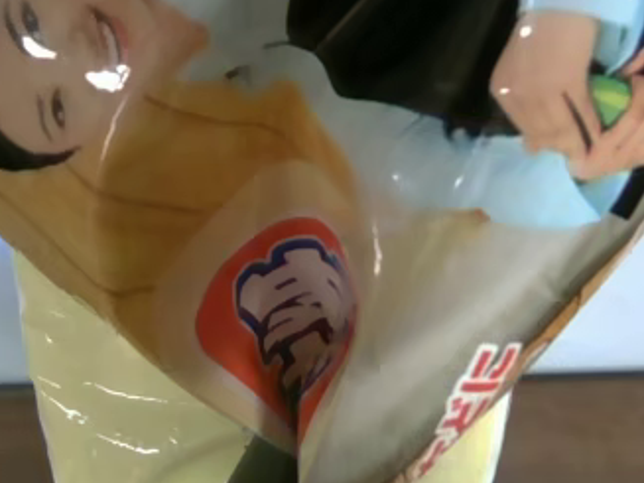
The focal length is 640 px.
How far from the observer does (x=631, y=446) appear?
26.5 centimetres

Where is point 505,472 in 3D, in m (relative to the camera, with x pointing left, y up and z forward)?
(-0.075, -0.094, 0.267)

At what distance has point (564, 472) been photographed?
10.39 inches

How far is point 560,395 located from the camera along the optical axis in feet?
0.916

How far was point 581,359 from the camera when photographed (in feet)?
0.925

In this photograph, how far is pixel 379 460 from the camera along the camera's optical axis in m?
0.078

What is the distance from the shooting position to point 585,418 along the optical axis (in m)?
0.273

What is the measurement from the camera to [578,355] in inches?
11.05

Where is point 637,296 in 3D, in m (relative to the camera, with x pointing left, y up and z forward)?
(-0.126, -0.022, 0.259)

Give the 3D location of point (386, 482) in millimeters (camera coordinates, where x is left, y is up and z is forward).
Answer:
(-7, -27, 73)

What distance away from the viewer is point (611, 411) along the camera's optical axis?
0.273 metres

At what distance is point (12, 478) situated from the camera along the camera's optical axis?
0.293 m
